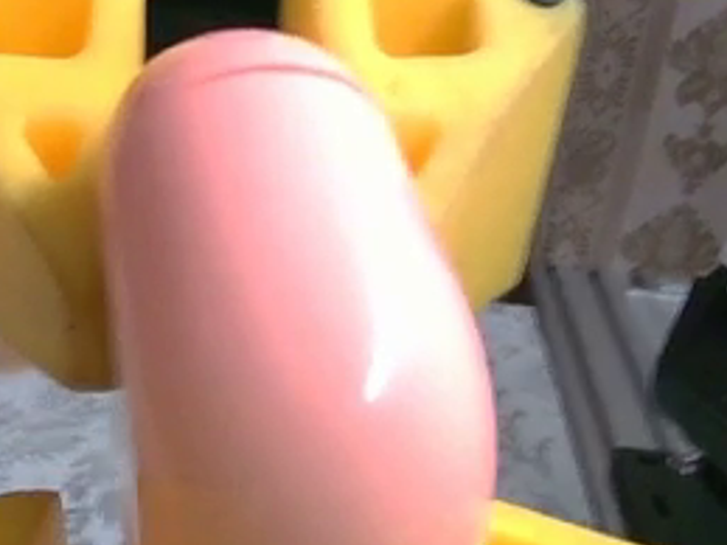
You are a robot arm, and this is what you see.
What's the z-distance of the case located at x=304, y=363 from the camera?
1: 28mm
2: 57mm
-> 2: 57mm
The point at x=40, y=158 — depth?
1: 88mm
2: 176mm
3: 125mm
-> 1: 88mm
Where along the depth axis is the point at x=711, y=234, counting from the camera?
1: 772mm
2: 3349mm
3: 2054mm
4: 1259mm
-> 1: 772mm
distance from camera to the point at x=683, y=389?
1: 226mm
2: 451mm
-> 2: 451mm
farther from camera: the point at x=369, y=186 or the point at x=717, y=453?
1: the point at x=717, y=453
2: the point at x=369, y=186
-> 1: the point at x=717, y=453
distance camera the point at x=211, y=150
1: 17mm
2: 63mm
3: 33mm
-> 2: 63mm
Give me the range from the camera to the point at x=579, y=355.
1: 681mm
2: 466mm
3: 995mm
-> 1: 681mm
